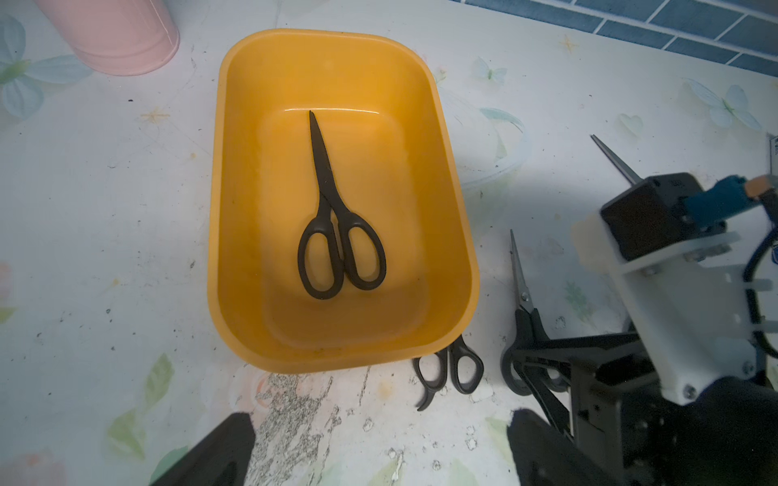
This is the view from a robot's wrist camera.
Q: What translation of the gripper, in its own frame, lands the fingertips on the yellow storage box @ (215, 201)? Report lengths in m.
A: left: 0.101 meters, then up: 0.041 meters, then forward: 0.098 meters
